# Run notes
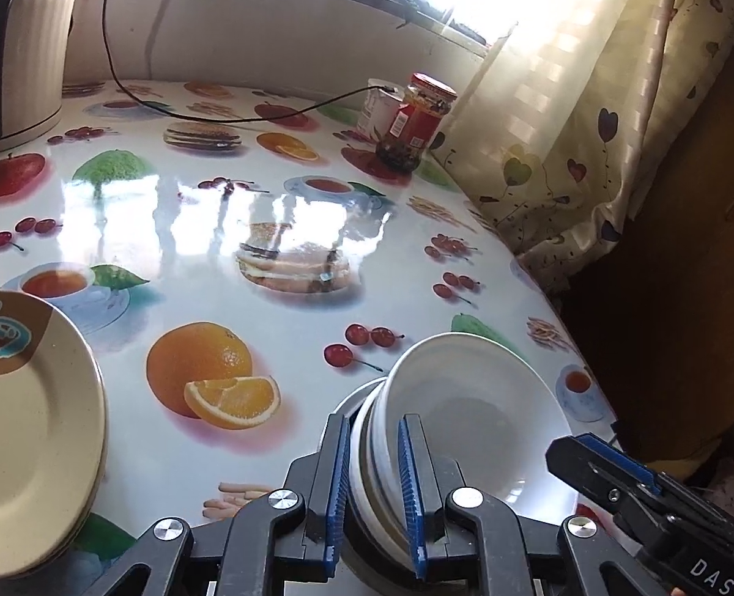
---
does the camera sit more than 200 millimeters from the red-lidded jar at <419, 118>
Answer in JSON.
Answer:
{"estimate": true}
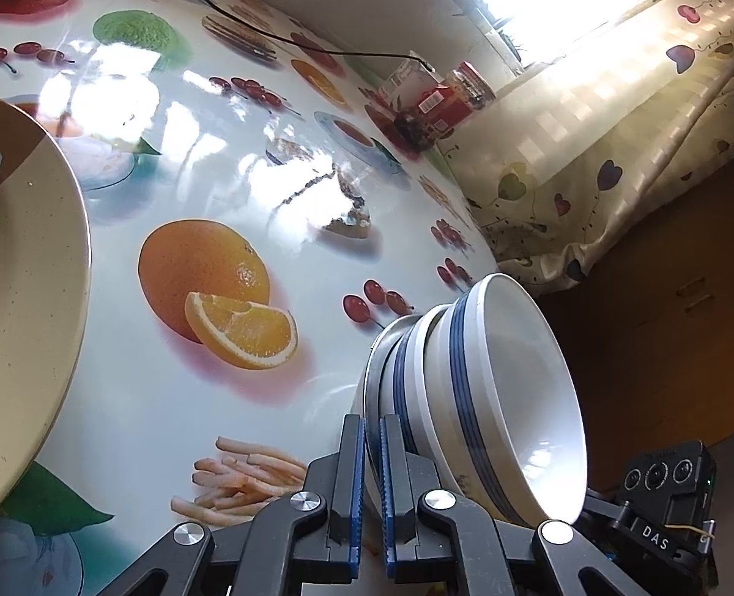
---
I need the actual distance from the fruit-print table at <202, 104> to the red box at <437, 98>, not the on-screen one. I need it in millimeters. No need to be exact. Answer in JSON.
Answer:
{"estimate_mm": 324}
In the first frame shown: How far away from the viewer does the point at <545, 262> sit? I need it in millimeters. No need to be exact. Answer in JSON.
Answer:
{"estimate_mm": 637}
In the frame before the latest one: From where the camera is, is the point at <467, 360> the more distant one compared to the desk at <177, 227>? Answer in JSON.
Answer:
{"estimate": false}
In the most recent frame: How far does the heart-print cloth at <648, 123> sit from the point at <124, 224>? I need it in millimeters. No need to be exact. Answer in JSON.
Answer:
{"estimate_mm": 769}
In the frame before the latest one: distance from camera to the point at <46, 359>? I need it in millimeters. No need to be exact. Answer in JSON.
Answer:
{"estimate_mm": 135}
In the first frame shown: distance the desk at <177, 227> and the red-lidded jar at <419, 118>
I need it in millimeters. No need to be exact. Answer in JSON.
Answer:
{"estimate_mm": 331}
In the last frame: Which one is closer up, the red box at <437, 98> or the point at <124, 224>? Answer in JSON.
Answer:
{"estimate": "point at <124, 224>"}
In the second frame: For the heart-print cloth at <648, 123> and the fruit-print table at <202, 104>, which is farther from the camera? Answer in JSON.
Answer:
{"estimate": "heart-print cloth"}
